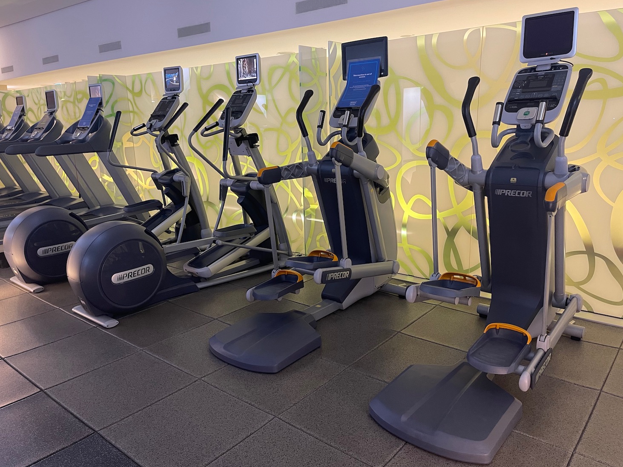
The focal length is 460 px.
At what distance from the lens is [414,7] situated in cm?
396

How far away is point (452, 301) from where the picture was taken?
8.58 feet

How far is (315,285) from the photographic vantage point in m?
4.44

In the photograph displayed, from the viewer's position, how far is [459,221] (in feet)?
13.1

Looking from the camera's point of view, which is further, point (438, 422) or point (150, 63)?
point (150, 63)

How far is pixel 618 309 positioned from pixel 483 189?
5.50 ft

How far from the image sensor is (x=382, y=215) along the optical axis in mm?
3646

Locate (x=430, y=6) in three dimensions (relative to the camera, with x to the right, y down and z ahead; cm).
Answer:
(101, -194, 391)

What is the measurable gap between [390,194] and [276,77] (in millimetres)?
2094

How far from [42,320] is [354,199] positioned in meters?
2.70

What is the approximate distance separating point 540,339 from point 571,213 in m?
1.45

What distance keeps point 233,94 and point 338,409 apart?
309cm

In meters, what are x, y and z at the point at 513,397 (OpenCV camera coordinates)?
(1.02, 0.83, 2.32)

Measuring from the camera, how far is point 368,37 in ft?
16.3

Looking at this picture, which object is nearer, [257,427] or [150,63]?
[257,427]

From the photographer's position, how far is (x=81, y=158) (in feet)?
19.4

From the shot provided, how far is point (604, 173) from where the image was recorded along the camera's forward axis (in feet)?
10.7

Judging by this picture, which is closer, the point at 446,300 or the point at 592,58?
the point at 446,300

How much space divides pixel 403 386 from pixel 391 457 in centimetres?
43

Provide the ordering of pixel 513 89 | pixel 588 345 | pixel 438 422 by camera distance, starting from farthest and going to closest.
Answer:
pixel 588 345 > pixel 513 89 > pixel 438 422

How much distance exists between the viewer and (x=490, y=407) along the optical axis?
2.22m

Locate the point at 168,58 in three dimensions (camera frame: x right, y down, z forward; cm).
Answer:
(-212, -260, 682)

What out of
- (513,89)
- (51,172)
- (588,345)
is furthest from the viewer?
(51,172)
